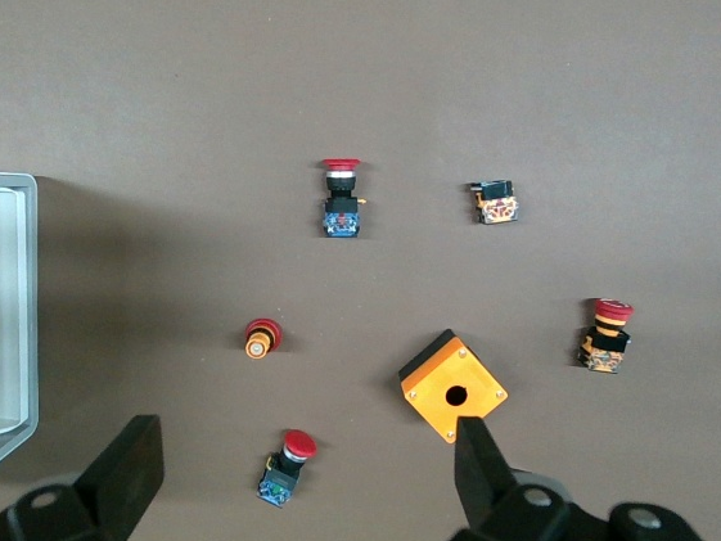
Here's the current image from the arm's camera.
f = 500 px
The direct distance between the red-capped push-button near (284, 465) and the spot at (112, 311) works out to 10 in.
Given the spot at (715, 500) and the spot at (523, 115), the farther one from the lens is the spot at (715, 500).
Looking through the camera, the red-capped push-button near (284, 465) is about 21 in away.
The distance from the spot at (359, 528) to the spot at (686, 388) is 16 in.
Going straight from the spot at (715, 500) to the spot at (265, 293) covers 22 in.
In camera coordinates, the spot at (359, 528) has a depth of 23 in.
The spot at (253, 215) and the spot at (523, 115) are 12 in apart.
